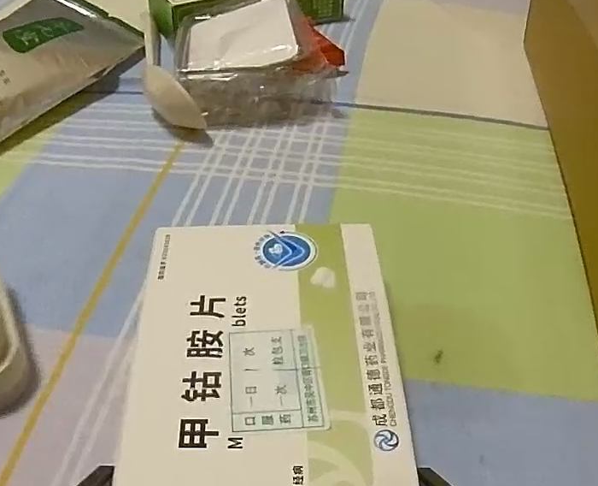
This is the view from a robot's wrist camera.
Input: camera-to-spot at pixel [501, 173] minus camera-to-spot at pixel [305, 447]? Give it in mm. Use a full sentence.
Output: From the viewpoint, the spot at pixel [501, 173] is farther than the spot at pixel [305, 447] by approximately 153mm.
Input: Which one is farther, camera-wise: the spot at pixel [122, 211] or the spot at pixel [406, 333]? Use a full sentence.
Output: Ranking the spot at pixel [122, 211] and the spot at pixel [406, 333] by depth, the farther comes out as the spot at pixel [122, 211].
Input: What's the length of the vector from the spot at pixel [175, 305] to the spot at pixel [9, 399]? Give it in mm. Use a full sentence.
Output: The straight-line distance between the spot at pixel [175, 305] and the spot at pixel [9, 399] is 68mm.
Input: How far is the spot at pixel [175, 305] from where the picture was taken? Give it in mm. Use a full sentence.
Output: Looking through the camera, the spot at pixel [175, 305] is about 160mm away.
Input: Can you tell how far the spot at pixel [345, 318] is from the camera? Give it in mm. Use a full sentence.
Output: The range from the camera to the spot at pixel [345, 318] is 158mm.
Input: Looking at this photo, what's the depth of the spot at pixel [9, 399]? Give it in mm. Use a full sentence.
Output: The spot at pixel [9, 399] sits 178mm from the camera.
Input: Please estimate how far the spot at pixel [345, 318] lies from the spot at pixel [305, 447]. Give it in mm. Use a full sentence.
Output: A straight line from the spot at pixel [345, 318] to the spot at pixel [305, 447] would be 39mm long.
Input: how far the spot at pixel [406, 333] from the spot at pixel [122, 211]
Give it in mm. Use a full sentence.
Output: Measured point to point, the spot at pixel [406, 333] and the spot at pixel [122, 211] are 125mm apart.
